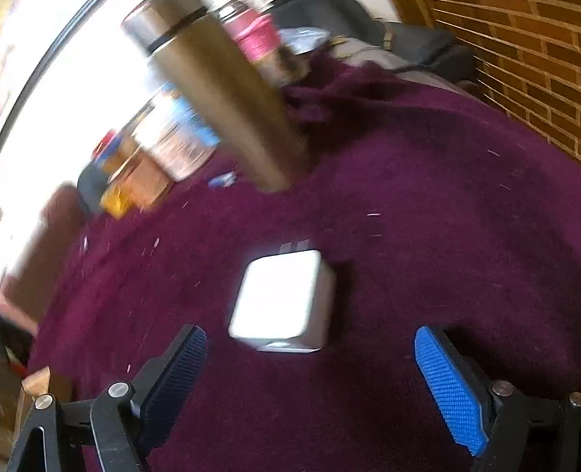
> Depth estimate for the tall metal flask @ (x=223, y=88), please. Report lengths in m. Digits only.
0.19
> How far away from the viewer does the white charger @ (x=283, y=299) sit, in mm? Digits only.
150
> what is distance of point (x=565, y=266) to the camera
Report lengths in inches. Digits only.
3
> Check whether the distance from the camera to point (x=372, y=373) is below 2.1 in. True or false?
False.
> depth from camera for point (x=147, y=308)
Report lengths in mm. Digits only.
266
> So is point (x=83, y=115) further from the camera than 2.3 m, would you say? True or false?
False.
